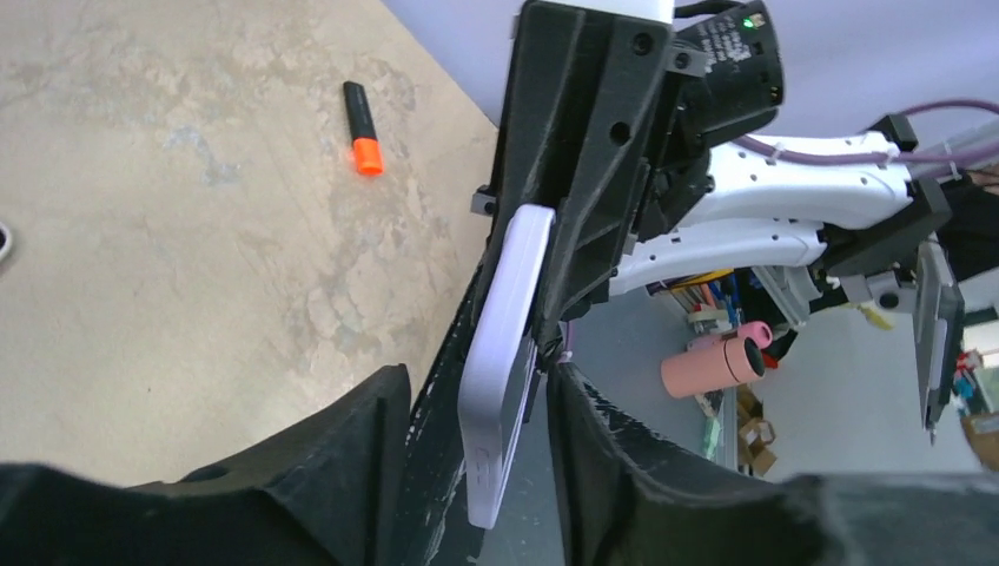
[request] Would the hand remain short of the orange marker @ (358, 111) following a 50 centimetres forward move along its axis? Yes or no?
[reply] no
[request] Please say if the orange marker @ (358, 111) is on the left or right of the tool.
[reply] left
